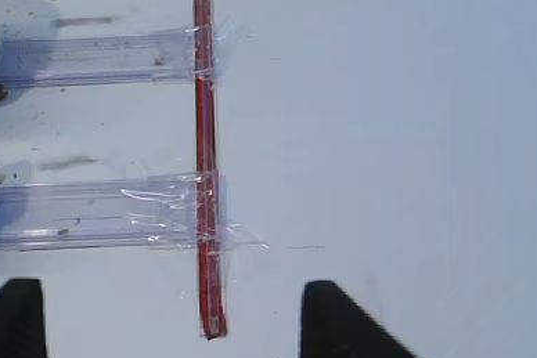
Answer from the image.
**How far to the left or right of where the gripper is pointing is the thin red strip near (202,82)? I need it in cm.**
1.9 cm to the right

**Tell me how much farther the gripper must advance to line up with the thin red strip near (202,82).
A) 52.5 cm
B) 27.9 cm**
B

